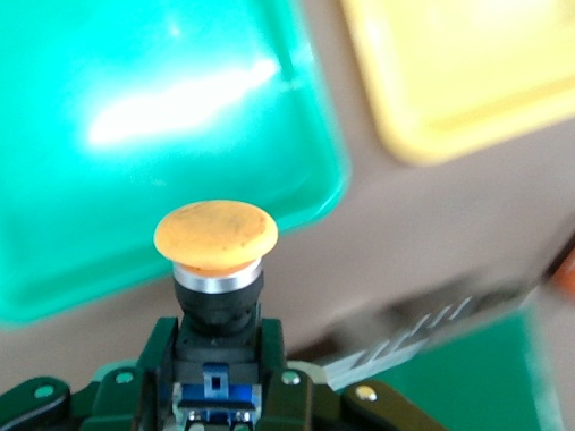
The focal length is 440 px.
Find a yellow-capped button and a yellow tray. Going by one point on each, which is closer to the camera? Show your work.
Yellow-capped button: at (216, 236), depth ≈ 13.4 cm
Yellow tray: at (478, 14), depth ≈ 31.5 cm
Comparison: 13.4 < 31.5
Closer: yellow-capped button
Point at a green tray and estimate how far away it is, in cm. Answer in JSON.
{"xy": [96, 72], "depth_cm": 28.9}
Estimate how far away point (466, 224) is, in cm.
33.1
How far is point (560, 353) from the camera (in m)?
0.353
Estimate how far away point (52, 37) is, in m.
0.284
